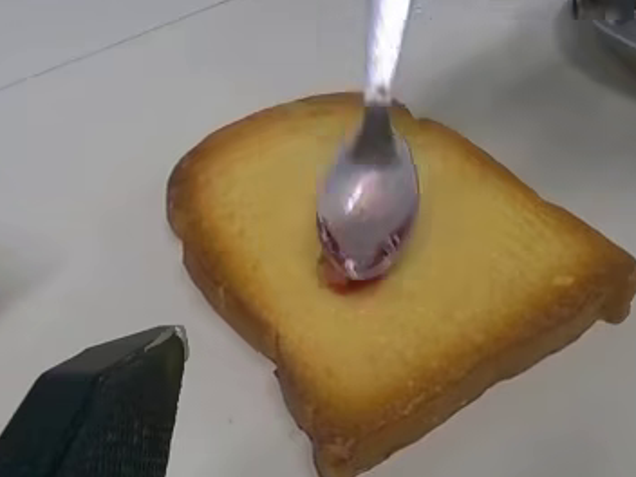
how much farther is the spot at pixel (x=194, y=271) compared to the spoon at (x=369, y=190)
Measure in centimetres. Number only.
3.3
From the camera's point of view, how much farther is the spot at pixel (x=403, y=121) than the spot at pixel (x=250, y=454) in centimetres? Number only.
7.9
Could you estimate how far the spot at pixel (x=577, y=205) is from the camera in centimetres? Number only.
25.0
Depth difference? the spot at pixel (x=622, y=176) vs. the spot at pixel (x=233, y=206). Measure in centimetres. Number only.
3.6
